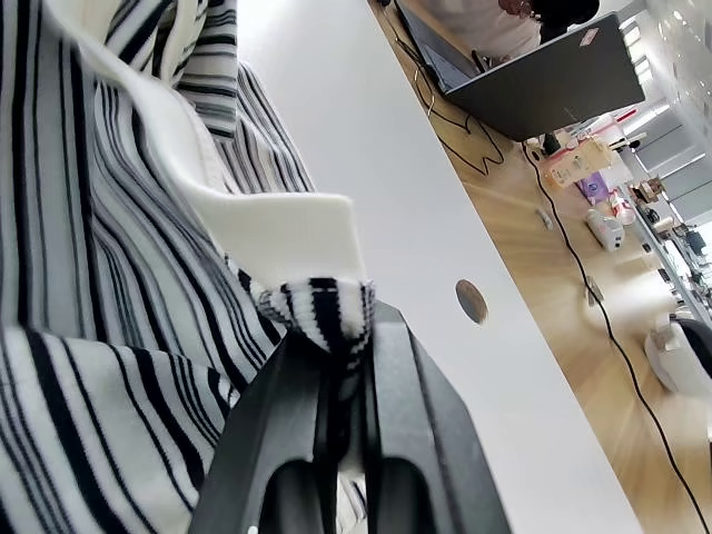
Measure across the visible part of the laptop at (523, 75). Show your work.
Physical span ≈ 35.3 cm
Edges: (426, 70), (637, 81)
Apparent span = sqrt((637 - 426)^2 + (81 - 70)^2) = 211 px
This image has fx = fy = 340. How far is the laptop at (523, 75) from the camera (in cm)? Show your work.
Distance = focal length * physical span / apparent span = 340 * 35.3 / 211 = 56.9 cm
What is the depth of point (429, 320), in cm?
28.0
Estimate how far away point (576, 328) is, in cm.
50.6
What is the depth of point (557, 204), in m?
0.803
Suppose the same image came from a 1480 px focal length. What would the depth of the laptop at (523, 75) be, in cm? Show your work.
Distance = focal length * physical span / apparent span = 1480 * 35.3 / 211 = 247.6 cm
